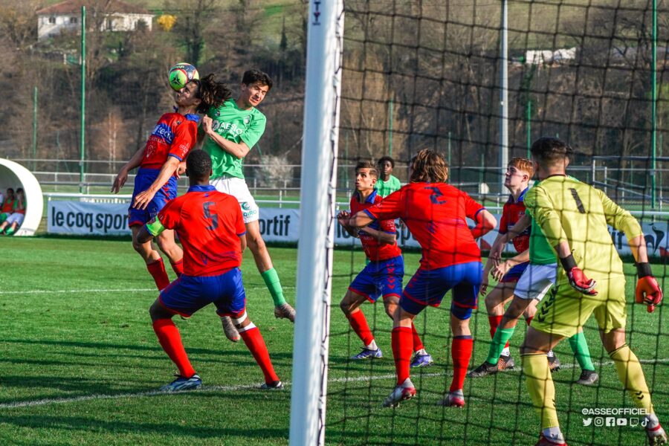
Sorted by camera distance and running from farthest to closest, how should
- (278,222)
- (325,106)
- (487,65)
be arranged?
1. (487,65)
2. (278,222)
3. (325,106)

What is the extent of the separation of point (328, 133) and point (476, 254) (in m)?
4.06

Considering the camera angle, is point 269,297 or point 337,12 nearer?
point 337,12

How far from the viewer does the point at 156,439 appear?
9500 millimetres

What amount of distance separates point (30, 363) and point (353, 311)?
9.25ft

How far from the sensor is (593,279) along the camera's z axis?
9.48 m

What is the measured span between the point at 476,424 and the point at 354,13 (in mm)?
2644

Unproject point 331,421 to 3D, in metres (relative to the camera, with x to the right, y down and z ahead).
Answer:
(-0.02, 1.20, 10.45)

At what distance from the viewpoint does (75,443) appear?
934 cm

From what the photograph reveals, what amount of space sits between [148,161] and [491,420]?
511 centimetres

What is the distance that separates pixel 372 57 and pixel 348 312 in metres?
5.11

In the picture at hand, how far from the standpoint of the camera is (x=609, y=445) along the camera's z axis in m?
9.74

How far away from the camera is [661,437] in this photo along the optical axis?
31.7 ft

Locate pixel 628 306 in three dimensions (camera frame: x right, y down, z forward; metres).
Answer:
(3.77, 1.07, 22.25)

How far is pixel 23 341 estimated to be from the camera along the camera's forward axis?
15687mm

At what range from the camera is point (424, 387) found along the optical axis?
12555 mm

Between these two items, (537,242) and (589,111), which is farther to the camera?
(589,111)

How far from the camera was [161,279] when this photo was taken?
15.1 m

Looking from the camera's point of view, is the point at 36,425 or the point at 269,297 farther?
the point at 269,297

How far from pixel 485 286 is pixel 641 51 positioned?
278 inches

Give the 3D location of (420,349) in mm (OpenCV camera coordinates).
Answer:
(707, 1043, 14281)

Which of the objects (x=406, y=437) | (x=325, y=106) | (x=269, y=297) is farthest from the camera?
(x=269, y=297)

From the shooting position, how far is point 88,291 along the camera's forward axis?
23.2 metres
